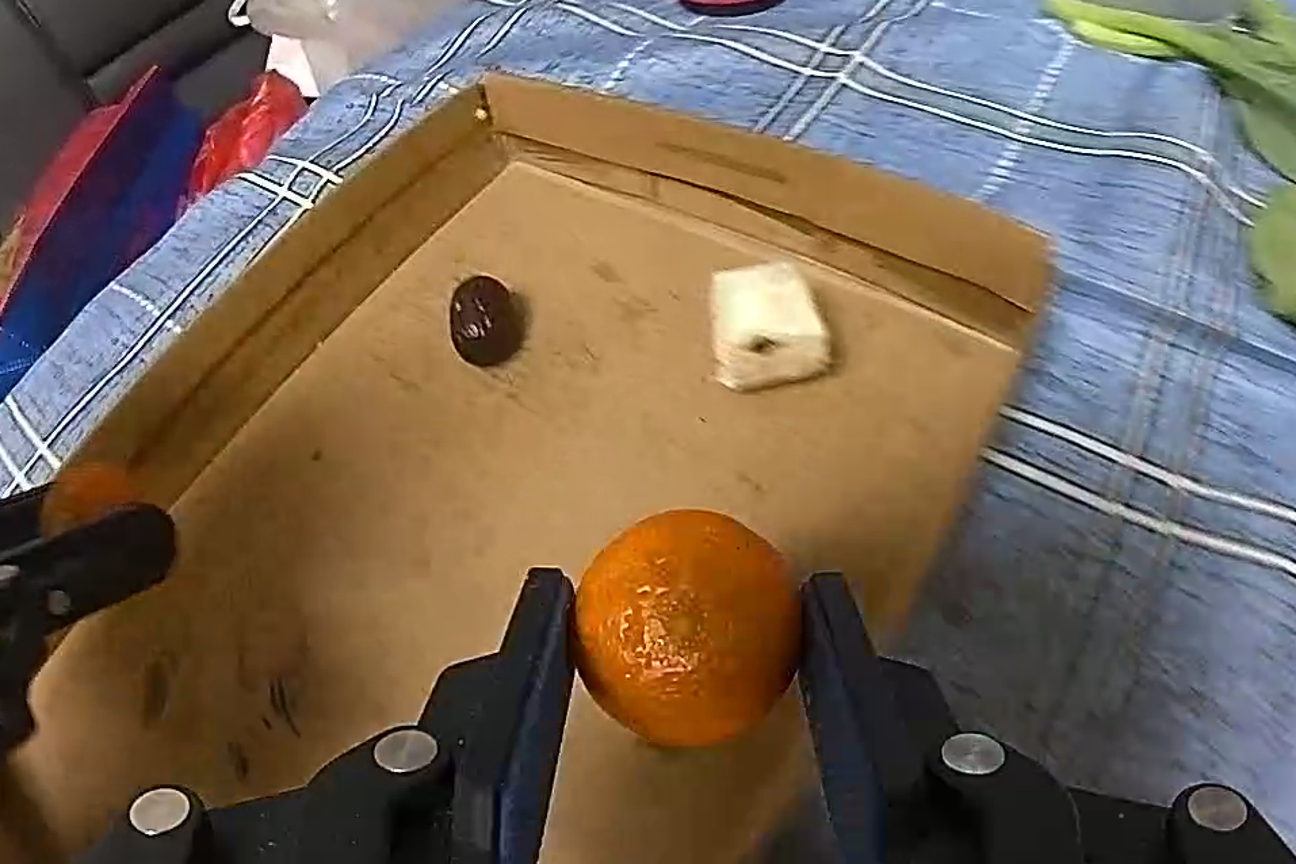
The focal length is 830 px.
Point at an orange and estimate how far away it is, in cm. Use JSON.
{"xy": [687, 637], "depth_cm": 9.8}
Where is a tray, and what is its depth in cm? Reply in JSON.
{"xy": [363, 496], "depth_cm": 21.7}
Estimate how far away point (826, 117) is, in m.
0.291
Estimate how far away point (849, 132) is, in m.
0.285
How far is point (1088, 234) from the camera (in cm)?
23.5
